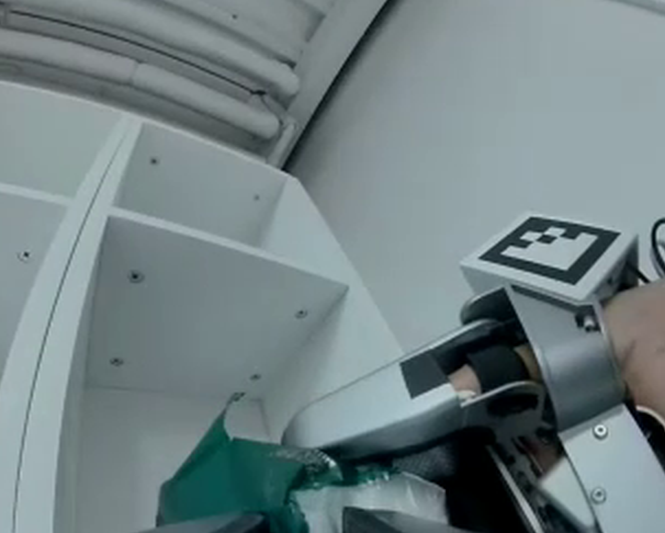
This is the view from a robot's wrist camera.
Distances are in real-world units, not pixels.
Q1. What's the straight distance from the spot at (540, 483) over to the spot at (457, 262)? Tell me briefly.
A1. Around 0.622 meters, point to point.

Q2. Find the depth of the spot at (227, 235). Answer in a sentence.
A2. The camera is 0.618 meters from the spot at (227, 235).

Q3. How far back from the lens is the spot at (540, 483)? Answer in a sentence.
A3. The camera is 0.091 meters from the spot at (540, 483).

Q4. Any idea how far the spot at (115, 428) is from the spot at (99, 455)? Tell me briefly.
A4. Close to 0.038 meters.

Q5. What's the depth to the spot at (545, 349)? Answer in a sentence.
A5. I'd estimate 0.103 meters.

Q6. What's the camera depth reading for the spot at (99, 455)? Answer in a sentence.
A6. The camera is 0.269 meters from the spot at (99, 455).

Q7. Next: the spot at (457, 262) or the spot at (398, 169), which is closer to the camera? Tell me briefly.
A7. Should be the spot at (457, 262).

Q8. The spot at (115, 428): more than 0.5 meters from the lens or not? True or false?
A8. false

